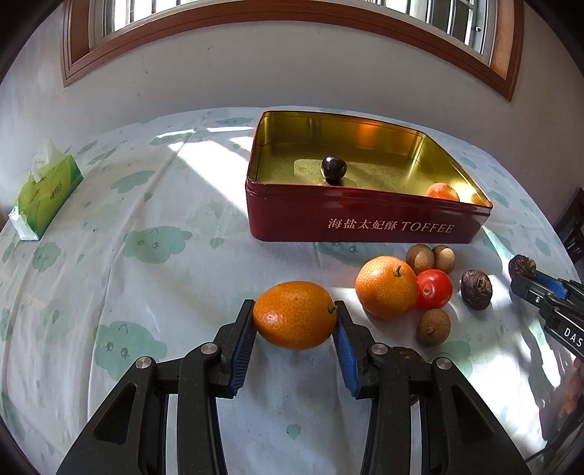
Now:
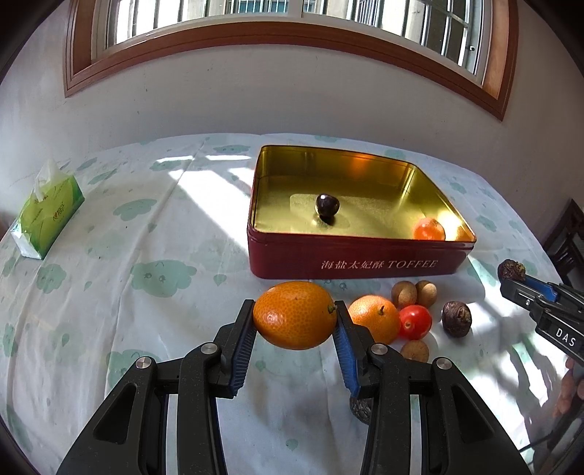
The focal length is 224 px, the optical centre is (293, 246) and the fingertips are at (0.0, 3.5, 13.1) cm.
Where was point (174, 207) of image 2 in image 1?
[172, 176]
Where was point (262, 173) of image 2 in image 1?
[265, 140]
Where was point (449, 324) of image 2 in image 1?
[469, 294]
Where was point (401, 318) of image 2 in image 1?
[419, 282]
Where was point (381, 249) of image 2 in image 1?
[394, 206]
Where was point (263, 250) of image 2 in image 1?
[263, 205]
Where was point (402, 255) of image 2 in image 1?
[416, 218]
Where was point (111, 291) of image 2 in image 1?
[102, 261]
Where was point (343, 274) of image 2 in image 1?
[353, 236]
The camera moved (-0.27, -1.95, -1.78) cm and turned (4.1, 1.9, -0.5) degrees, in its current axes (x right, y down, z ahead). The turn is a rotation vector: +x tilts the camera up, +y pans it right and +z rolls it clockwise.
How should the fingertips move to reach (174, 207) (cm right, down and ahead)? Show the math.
Match in image 1: (172, 176)
Lens distortion: too large to triangulate
Depth ≈ 24.8 cm
Right of the camera ≈ -14.8 cm
Down from the camera ≈ -4.9 cm
From the fingertips = (right, down, depth) − fingertips = (-14.8, -4.9, 24.8) − (0.0, 3.5, 13.1) = (-14.8, -8.4, 11.7) cm
Is that point where the fingertips would close? no
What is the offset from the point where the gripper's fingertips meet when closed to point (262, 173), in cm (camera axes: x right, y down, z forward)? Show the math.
Match in image 1: (265, 140)
Lens distortion: too large to triangulate
Depth ≈ 29.8 cm
Right of the camera ≈ -4.3 cm
Down from the camera ≈ -10.2 cm
From the fingertips = (right, down, depth) − fingertips = (-4.3, -10.2, 29.8) − (0.0, 3.5, 13.1) = (-4.3, -13.7, 16.7) cm
Is that point where the fingertips would close? no
